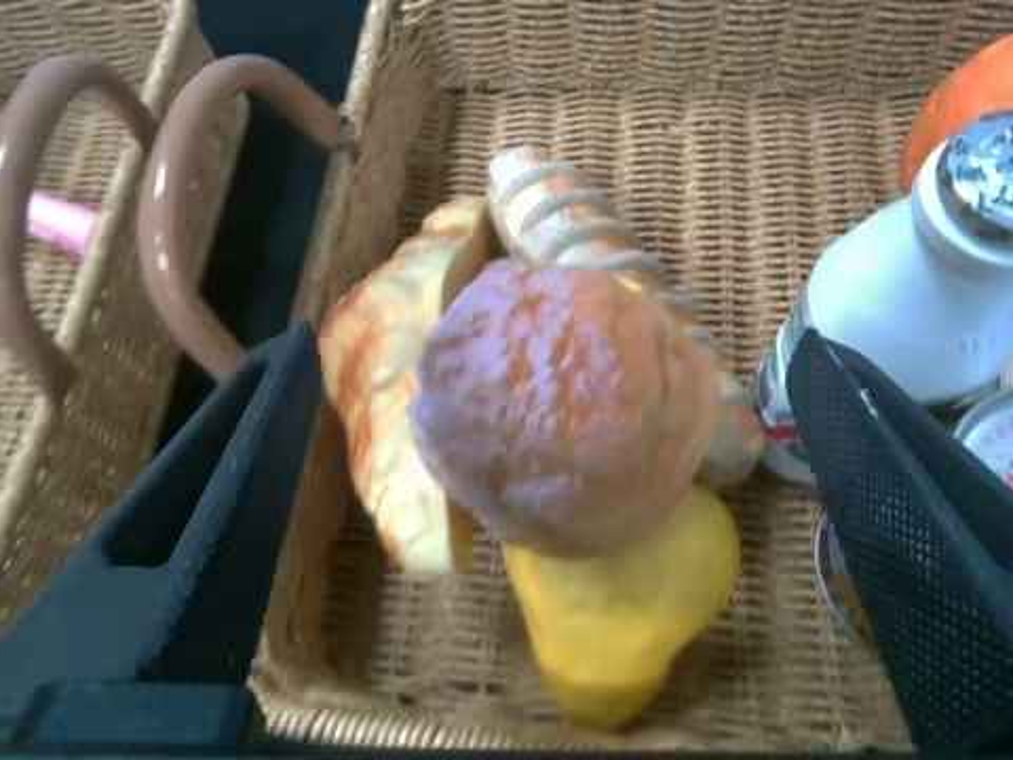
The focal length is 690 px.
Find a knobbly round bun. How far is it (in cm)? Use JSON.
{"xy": [564, 402], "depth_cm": 13.1}
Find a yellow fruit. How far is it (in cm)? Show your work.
Location: (617, 609)
Opposite edges: (532, 645), (736, 581)
Size in pixels = √((736 - 532)² + (645 - 581)²) = 214 px
Actual size ≈ 6.3 cm
Distance = focal length × actual size / size in pixels = 690 × 6.3 / 214 = 20.3 cm
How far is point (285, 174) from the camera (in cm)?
34.5
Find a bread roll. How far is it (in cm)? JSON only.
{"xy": [387, 313], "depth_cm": 20.5}
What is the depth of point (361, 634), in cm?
24.8
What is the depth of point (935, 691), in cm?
8.6
